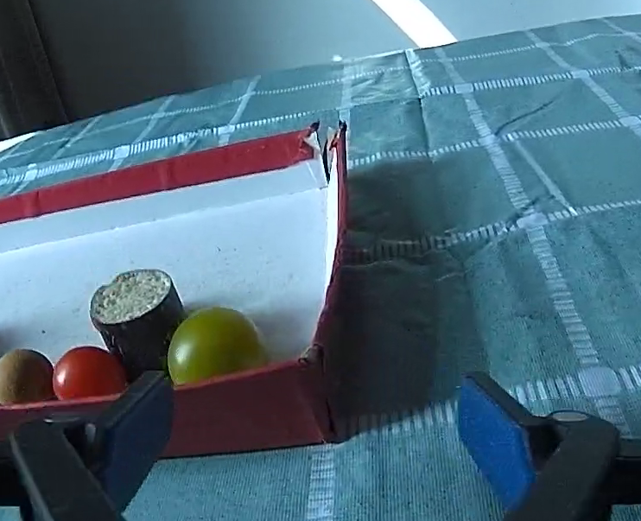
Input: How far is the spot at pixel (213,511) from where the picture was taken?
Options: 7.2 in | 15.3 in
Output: 7.2 in
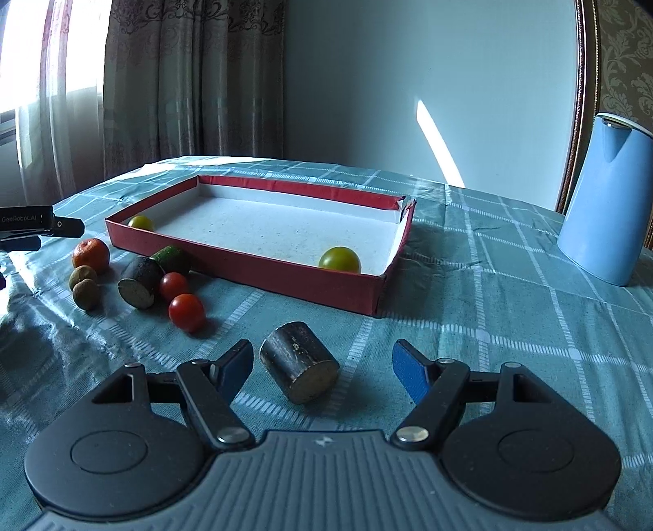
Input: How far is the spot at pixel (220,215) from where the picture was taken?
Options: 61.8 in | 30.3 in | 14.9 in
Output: 14.9 in
